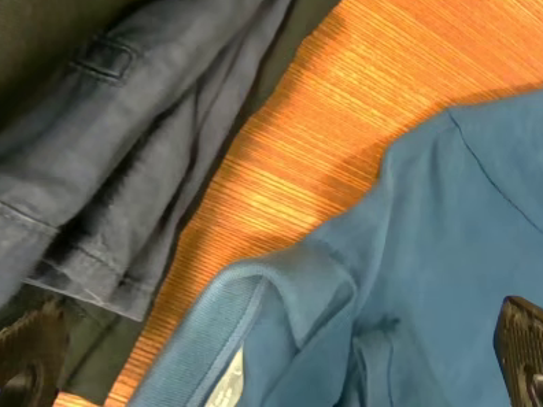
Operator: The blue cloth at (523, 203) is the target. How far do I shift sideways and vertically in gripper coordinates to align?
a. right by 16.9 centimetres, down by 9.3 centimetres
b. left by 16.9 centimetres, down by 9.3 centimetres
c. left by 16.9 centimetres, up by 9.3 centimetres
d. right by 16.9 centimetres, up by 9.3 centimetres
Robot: a
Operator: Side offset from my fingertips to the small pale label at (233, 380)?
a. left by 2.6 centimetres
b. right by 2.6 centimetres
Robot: a
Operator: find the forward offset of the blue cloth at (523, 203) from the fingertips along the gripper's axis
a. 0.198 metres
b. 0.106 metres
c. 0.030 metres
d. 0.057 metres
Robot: a
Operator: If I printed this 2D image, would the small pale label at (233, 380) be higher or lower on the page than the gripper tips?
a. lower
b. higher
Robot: a
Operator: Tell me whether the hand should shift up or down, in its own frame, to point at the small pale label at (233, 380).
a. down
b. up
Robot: a
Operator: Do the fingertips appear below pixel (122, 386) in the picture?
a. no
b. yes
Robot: a
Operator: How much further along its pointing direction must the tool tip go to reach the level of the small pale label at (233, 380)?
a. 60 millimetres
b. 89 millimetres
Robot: b
